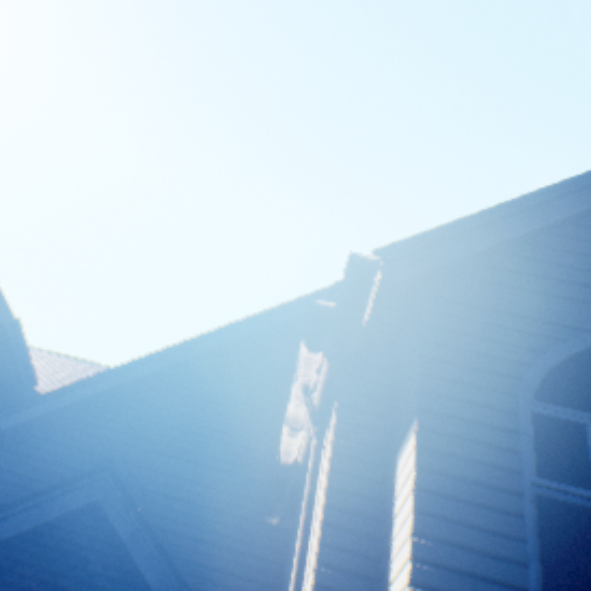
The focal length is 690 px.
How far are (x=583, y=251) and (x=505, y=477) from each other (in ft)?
8.81

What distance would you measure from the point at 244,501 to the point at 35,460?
3529mm

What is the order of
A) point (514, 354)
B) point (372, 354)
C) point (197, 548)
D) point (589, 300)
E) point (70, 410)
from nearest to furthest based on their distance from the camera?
point (514, 354), point (589, 300), point (372, 354), point (197, 548), point (70, 410)

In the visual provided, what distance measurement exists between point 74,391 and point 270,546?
4.04 metres

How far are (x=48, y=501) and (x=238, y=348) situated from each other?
18.5 ft

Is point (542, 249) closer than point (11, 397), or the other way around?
point (542, 249)

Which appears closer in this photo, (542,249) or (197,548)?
(542,249)

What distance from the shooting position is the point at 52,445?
11.8 metres

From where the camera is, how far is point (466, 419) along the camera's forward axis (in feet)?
20.1

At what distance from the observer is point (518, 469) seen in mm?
5939

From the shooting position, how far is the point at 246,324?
13.2 metres

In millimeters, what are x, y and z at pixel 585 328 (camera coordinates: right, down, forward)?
(2522, 230, 6835)

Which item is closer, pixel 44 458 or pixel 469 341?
pixel 469 341

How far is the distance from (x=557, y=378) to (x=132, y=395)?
763 centimetres

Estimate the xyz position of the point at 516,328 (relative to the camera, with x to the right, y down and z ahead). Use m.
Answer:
(1.91, 0.24, 6.73)

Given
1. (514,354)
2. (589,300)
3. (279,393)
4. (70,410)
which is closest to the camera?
(514,354)

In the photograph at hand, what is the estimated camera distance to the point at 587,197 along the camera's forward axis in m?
7.11

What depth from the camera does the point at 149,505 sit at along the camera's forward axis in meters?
11.5

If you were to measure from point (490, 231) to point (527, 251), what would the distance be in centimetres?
81

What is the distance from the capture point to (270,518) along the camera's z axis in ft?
37.9

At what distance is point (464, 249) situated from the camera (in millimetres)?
6523

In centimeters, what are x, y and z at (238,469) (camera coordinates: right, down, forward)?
(-105, 280, 1207)

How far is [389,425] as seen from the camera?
7.29 metres
